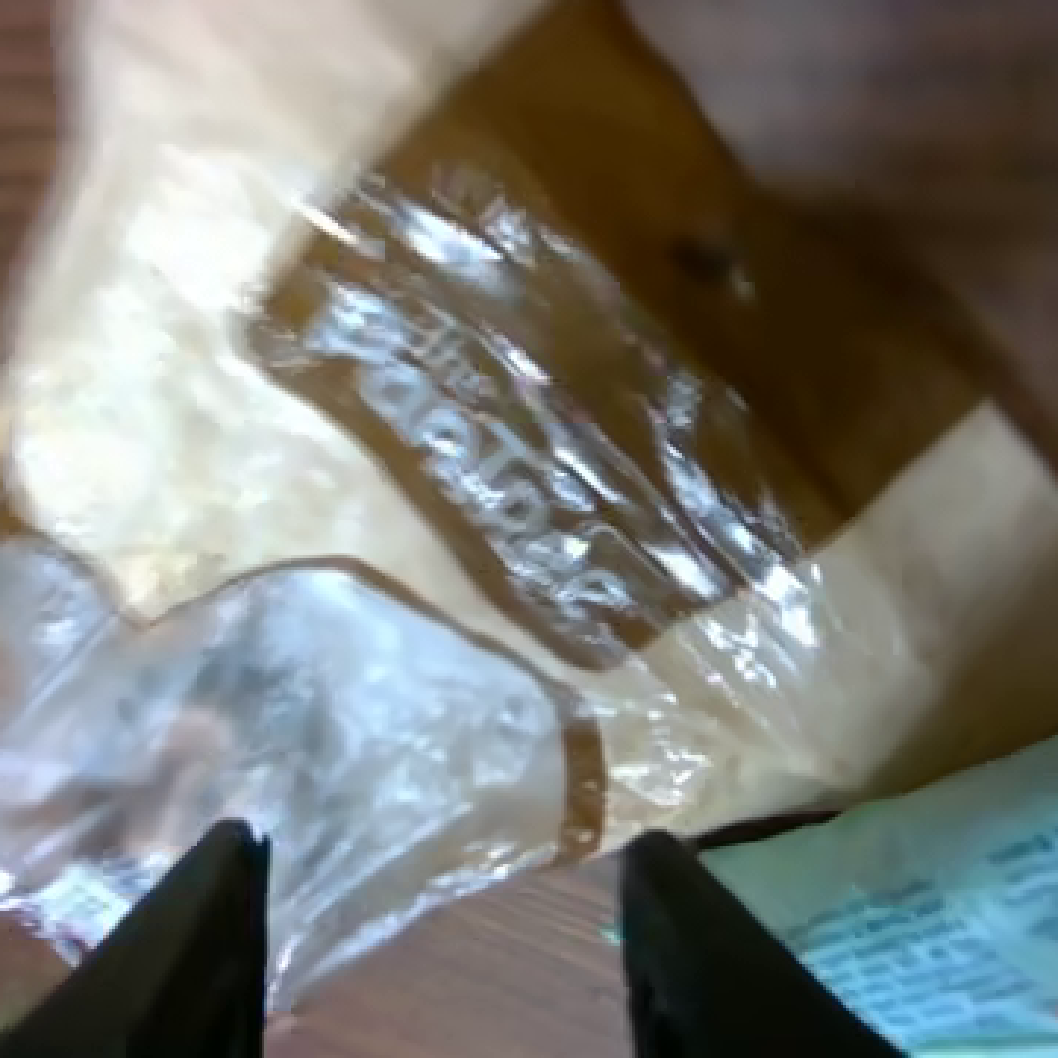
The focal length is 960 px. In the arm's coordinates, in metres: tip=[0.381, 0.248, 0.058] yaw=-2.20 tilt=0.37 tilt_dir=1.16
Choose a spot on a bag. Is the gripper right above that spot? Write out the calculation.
Bag: pixel (474, 539)
Spot straight below the gripper: (588, 630)
Offset right in the image ≈ -0.017 m
Offset up in the image ≈ 0.011 m
Image right, in the arm's axes = (cos(yaw), sin(yaw)) = (cos(-2.20), sin(-2.20)) = (-0.589, -0.808)
Image up, in the arm's axes = (-sin(yaw), cos(yaw)) = (0.808, -0.589)
Move = offset right × image right + offset up × image up = -0.017 × (-0.589, -0.808) + 0.011 × (0.808, -0.589) = (0.019, 0.007) m
Goal = tip + move = (0.381, 0.248) + (0.019, 0.007) = (0.400, 0.255) m
Distance to move = √(0.019² + 0.007²) = 0.02025 m
Lined up (within 0.02 m)? 0.02025 ≥ 0.02, so no
